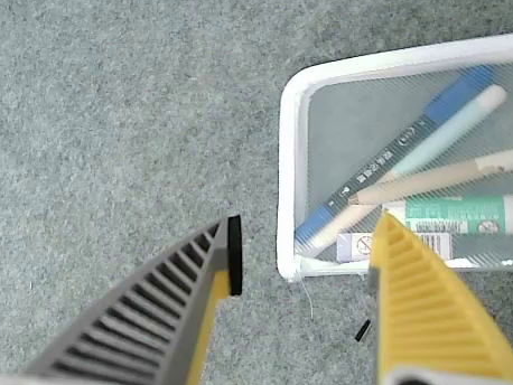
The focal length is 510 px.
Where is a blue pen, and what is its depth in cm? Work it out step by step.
Pixel: (474, 80)
Edge pixels: (294, 246), (488, 66)
Size in the image = sqrt((488 - 294)**2 + (246 - 66)**2) = 265 px
Actual size ~ 14.6 cm
Depth = focal length * actual size / size in the image = 510 * 14.6 / 265 = 28.1 cm
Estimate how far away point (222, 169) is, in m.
0.332
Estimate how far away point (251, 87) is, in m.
0.337
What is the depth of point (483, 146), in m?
0.275
